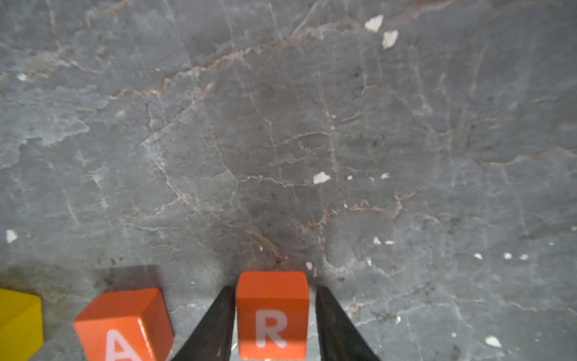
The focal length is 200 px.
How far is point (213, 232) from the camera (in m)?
0.09
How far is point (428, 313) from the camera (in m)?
0.10
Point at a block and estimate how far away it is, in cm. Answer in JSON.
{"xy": [273, 295], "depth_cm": 8.0}
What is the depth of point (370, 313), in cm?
9.8
